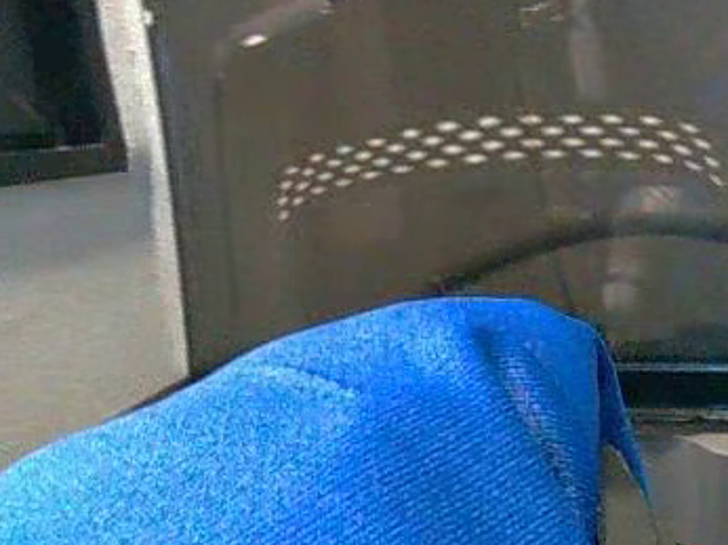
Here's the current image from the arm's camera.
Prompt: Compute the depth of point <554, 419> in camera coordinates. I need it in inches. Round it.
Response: Looks like 3in.

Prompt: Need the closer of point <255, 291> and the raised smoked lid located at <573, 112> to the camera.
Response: Closer: the raised smoked lid located at <573, 112>

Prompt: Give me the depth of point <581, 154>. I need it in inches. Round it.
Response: Point <581, 154> sits about 18in away.

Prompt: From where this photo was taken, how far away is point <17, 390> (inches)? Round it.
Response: That's 25in.

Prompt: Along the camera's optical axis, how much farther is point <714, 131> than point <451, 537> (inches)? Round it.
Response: Point <714, 131> is farther by 14in.

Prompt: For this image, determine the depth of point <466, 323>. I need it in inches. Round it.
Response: Looks like 3in.

